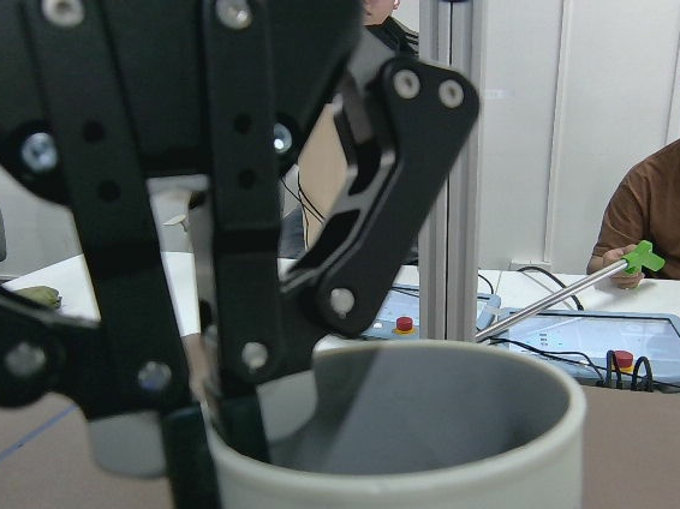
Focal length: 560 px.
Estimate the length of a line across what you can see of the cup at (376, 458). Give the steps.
Physical span: about 6.9 cm
Opposite edges: (214, 458), (582, 458)
Span in the image = 582 - 214 = 368 px
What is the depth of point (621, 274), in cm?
112.4
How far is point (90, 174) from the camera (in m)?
0.089
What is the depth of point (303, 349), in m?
0.115
